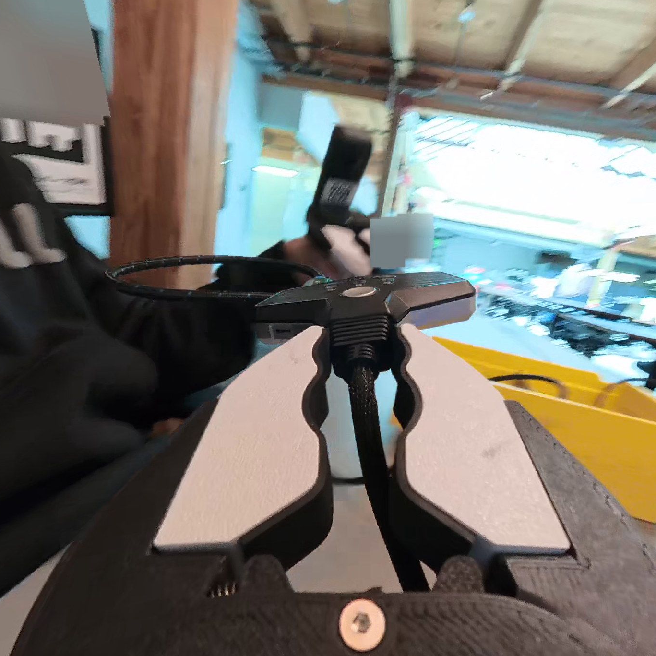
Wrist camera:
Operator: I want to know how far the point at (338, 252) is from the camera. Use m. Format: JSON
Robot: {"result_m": 0.369}
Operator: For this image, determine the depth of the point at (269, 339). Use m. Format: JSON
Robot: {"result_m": 0.178}
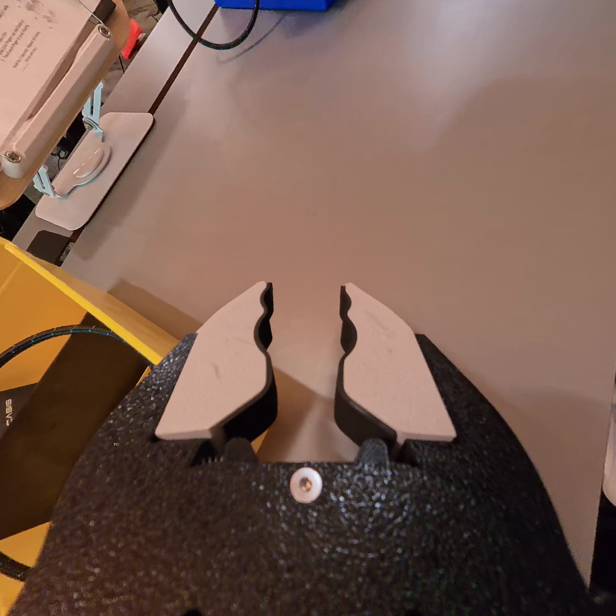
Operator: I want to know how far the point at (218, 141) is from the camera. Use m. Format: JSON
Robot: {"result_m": 0.344}
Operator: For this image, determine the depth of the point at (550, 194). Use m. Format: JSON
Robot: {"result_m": 0.191}
